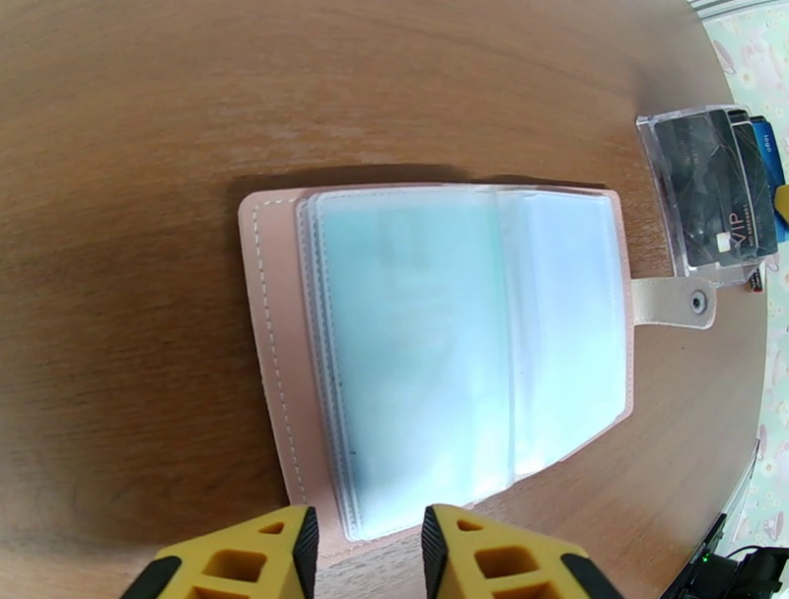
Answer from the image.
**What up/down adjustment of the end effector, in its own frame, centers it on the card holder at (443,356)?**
2.2 cm up

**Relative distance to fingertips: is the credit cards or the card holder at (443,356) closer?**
the card holder

